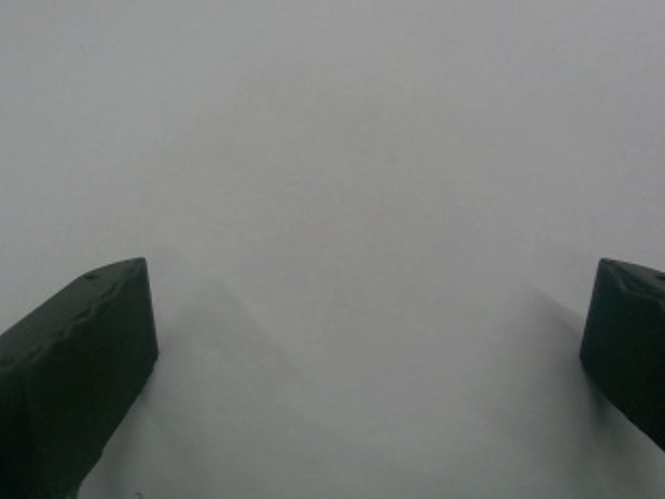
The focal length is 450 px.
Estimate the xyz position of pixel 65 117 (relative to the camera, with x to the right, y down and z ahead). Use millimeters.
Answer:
(-76, -38, 127)

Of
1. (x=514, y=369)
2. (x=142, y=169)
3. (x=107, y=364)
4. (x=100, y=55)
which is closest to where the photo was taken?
(x=107, y=364)

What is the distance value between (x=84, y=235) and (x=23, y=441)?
0.068 metres

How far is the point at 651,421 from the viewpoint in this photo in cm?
7.2

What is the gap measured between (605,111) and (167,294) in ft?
0.423

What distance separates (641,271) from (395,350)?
0.156ft

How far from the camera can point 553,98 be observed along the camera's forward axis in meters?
0.132

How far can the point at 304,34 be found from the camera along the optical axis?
5.68 inches

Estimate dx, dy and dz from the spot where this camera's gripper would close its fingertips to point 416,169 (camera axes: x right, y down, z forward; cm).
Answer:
(1.5, -2.8, 0.7)

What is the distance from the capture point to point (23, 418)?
0.169 feet

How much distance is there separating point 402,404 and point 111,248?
0.250 ft

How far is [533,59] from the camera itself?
5.48 inches

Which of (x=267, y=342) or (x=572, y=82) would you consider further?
(x=572, y=82)

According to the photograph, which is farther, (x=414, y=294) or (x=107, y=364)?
(x=414, y=294)

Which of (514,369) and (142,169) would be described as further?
(142,169)

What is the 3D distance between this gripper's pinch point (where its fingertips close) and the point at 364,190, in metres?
0.022

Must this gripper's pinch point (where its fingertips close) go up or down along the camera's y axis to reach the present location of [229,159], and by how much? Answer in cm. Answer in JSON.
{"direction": "up", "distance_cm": 3.1}

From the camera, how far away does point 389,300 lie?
10.2 cm

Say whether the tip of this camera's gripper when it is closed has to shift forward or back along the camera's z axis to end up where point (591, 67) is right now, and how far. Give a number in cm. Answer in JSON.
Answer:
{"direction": "forward", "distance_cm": 2.5}

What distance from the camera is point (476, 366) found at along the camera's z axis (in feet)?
0.314

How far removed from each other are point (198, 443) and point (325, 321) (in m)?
0.035

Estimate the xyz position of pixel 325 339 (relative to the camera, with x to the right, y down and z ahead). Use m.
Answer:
(-0.002, 0.020, 0.098)

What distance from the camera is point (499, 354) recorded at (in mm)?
97

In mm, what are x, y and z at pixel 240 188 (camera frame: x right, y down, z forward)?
(-24, -16, 116)

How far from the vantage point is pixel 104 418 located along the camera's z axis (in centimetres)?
6.7

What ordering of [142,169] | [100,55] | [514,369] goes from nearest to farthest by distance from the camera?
[514,369] < [142,169] < [100,55]

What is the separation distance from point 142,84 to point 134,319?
0.087 metres
